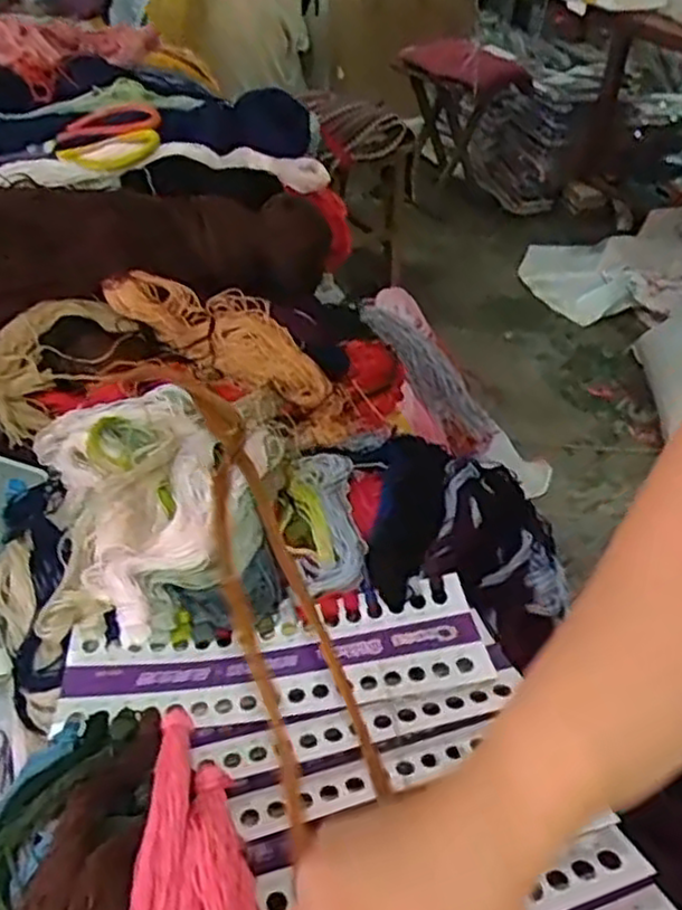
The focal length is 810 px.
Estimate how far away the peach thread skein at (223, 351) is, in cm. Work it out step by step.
Edge pixels: (136, 271), (359, 429)
Actual span ≈ 24.4 cm
Apparent span = √((359 - 136)² + (429 - 271)²) = 273 px
Depth = focal length · actual span / apparent span = 810 · 24.4 / 273 = 72.4 cm
